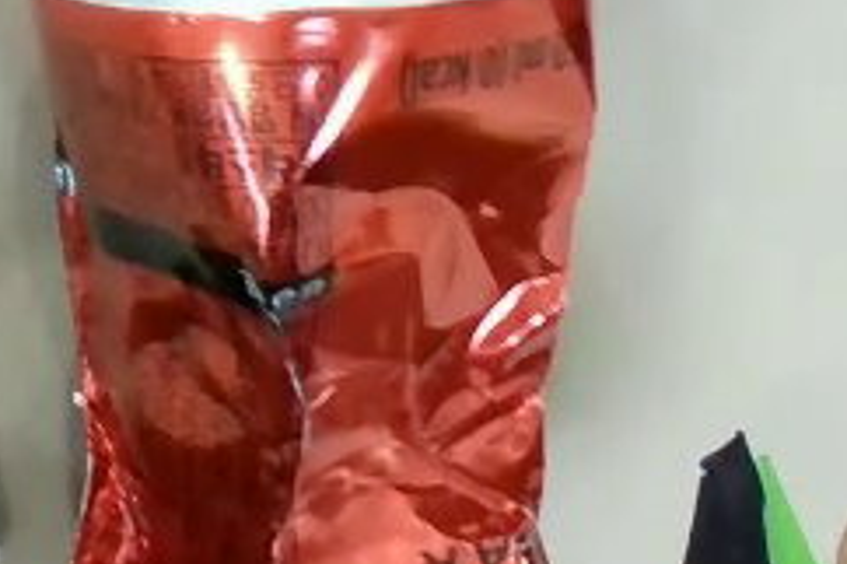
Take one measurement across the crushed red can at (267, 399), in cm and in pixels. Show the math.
Physical size ≈ 5.0 cm
Endpoints: (77, 404), (543, 392)
Apparent size = √((543 − 77)² + (404 − 392)²) = 466 px
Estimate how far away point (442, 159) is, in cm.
10.2
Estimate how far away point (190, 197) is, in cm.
10.5
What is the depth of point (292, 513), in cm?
11.5
